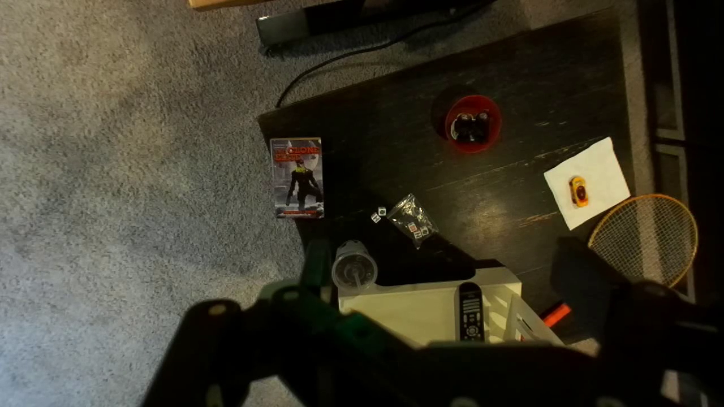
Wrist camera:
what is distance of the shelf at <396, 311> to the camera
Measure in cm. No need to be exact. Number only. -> 93
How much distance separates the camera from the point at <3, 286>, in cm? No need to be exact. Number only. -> 133
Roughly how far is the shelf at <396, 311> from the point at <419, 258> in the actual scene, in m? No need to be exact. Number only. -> 0.14
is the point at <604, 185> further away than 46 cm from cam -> yep
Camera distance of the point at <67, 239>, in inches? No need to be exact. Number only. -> 51
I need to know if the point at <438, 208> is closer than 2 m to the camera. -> yep
